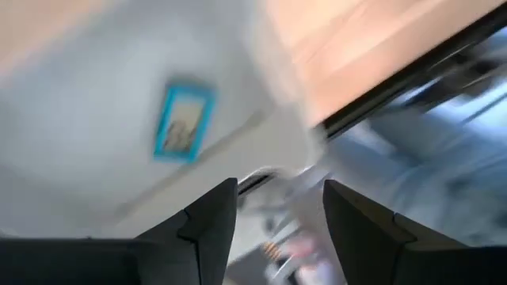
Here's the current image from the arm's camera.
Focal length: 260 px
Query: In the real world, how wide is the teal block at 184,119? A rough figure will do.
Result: 39 mm
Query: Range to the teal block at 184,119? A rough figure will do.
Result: 206 mm
